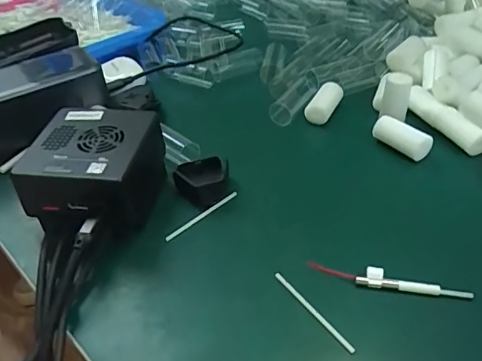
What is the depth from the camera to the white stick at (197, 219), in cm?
30.9
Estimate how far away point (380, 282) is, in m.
0.256
